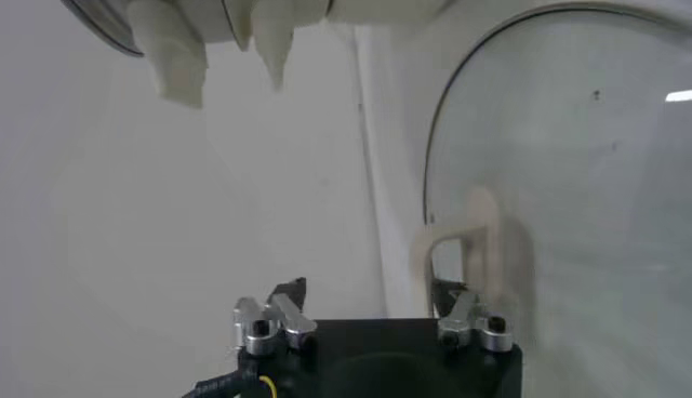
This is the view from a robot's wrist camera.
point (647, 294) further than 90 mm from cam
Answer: yes
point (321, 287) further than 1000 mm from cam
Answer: no
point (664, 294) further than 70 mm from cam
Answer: yes
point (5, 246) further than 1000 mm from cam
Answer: no
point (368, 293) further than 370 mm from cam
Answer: yes
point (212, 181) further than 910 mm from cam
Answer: no
